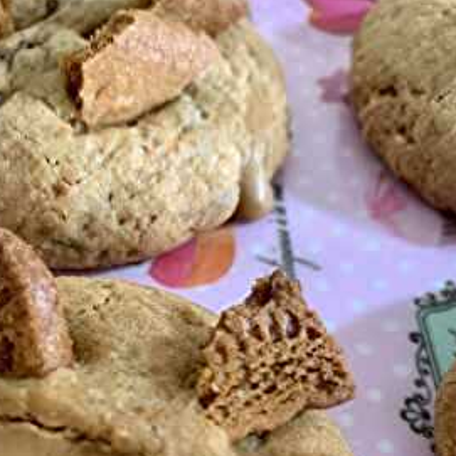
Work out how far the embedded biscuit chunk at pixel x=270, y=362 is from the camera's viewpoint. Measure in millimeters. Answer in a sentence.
From where the picture was taken, the embedded biscuit chunk at pixel x=270, y=362 is about 246 mm away.
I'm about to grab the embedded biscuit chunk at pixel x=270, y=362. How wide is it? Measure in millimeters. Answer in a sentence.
The real width of the embedded biscuit chunk at pixel x=270, y=362 is roughly 22 mm.
